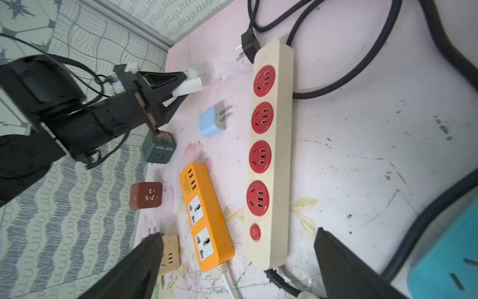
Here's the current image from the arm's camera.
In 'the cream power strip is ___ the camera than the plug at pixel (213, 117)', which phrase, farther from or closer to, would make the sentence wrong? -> farther from
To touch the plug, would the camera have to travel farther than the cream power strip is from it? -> yes
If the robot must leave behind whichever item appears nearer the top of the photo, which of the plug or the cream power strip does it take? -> the cream power strip
